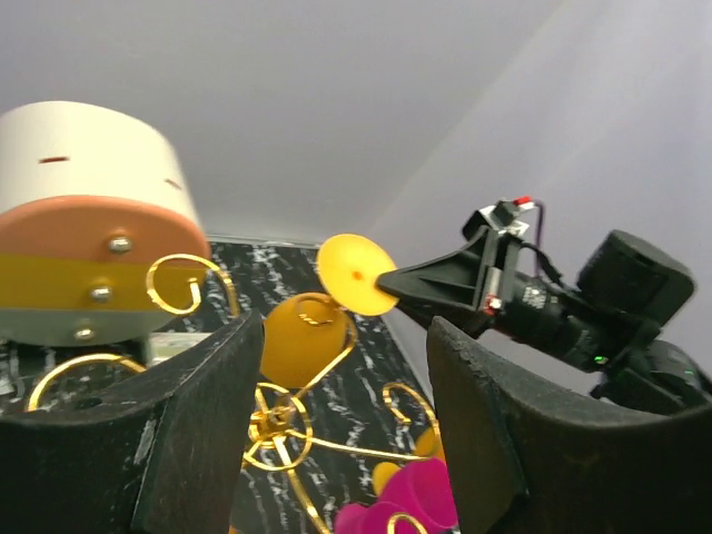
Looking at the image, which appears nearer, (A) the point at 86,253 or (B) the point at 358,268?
(B) the point at 358,268

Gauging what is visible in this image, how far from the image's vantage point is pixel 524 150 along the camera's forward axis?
795 mm

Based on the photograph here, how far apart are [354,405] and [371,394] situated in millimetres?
53

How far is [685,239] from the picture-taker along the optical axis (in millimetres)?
609

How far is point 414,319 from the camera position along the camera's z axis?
36.7 centimetres

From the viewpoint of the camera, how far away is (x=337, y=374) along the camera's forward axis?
0.776 metres

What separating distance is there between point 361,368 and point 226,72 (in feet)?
1.795

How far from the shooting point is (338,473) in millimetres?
641

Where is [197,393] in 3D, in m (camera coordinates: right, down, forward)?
(-0.031, 0.025, 0.089)

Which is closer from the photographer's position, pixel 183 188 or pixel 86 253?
pixel 86 253

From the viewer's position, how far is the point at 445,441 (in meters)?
0.120

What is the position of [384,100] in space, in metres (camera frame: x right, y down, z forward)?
(0.067, -0.308, 0.791)

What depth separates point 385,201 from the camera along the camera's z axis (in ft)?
3.382

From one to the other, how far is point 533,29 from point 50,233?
2.787 feet

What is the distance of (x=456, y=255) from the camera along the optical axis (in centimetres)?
37.3

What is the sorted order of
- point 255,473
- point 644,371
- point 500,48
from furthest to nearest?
point 500,48, point 255,473, point 644,371

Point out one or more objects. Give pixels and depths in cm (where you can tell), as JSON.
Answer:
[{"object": "rack", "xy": [278, 423], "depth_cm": 25.6}, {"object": "glass", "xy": [298, 339]}]

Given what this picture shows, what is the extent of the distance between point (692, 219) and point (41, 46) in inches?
34.08
